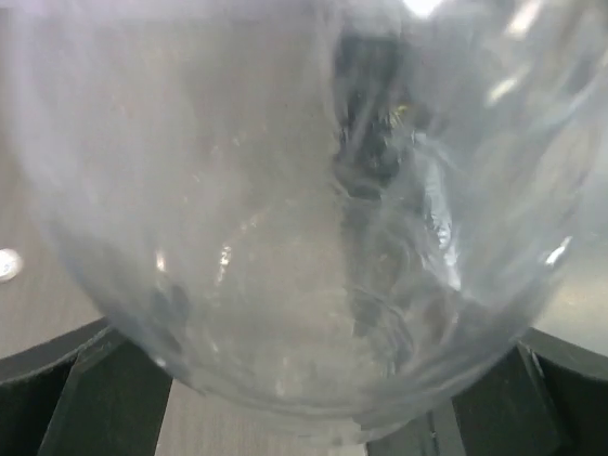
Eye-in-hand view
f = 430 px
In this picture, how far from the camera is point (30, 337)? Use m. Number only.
0.397
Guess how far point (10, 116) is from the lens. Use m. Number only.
0.550
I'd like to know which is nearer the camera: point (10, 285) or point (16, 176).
point (10, 285)
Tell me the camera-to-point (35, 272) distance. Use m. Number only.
0.433
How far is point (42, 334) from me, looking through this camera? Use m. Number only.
0.399
